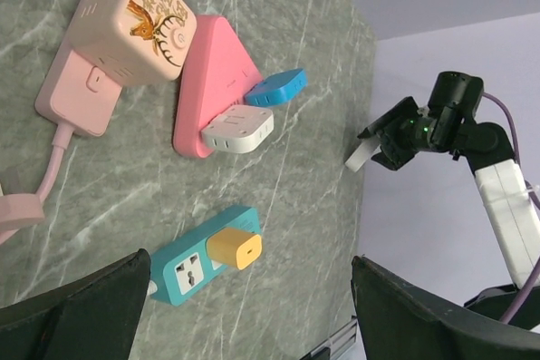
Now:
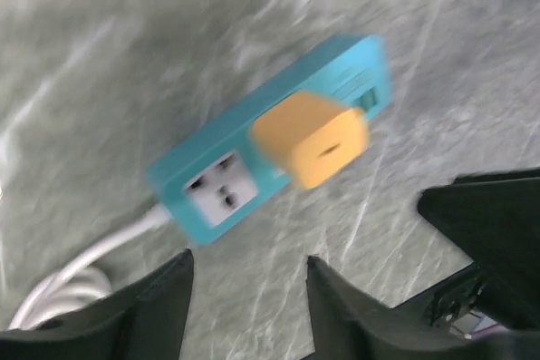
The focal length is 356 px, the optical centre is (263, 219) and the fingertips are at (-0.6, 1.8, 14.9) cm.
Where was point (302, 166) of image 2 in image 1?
[240, 256]
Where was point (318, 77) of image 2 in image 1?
[234, 221]
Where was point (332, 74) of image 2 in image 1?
[240, 221]
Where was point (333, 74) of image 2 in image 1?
[240, 221]
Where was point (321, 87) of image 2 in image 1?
[236, 226]
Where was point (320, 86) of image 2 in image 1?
[236, 225]
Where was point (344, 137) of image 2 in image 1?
[254, 247]
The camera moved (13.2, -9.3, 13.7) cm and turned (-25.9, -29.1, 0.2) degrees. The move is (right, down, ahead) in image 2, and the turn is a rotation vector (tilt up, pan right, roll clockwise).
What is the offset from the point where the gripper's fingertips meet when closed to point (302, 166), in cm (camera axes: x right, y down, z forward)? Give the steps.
Same point in image 1: (240, 256)
Lens distortion: small
Corrected for the turn = (240, 256) rotated by (25.9, 29.1, -0.2) degrees = (440, 80)
Disparity in x = 440 - 302 = 138 px
Pixels from centre = 440 - 263 = 177 px
Depth = (focal length * move right - pixels from centre * move ahead) / disparity = (356 * 13.2 - 177 * 13.7) / 138 = (4699.2 - 2424.9) / 138 = 2274.3 / 138 = 16.5 cm
Right of the camera = (x - centre x) * depth / focal length = (302 - 263) * 16.5 / 356 = 1.8 cm
Down from the camera = (y - centre y) * depth / focal length = (166 - 219) * 16.5 / 356 = -2.5 cm
From the fingertips = (right, down, depth) - fingertips = (1.8, -2.5, 16.5) - (-0.6, 1.8, 14.9) = (2.4, -4.3, 1.6) cm
Would closing now pinch that exact spot? no
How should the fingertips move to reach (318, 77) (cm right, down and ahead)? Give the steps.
Same point in image 1: (234, 221)
Lens distortion: small
Corrected for the turn = (234, 221) rotated by (25.9, 29.1, -0.2) degrees = (436, 35)
Disparity in x = 436 - 318 = 118 px
Pixels from centre = 436 - 263 = 173 px
Depth = (focal length * move right - pixels from centre * move ahead) / disparity = (356 * 13.2 - 173 * 13.7) / 118 = (4699.2 - 2370.1) / 118 = 2329.1 / 118 = 19.7 cm
Right of the camera = (x - centre x) * depth / focal length = (318 - 263) * 19.7 / 356 = 3.0 cm
Down from the camera = (y - centre y) * depth / focal length = (77 - 219) * 19.7 / 356 = -7.9 cm
From the fingertips = (right, down, depth) - fingertips = (3.0, -7.9, 19.7) - (-0.6, 1.8, 14.9) = (3.6, -9.7, 4.8) cm
Would closing now pinch that exact spot? no
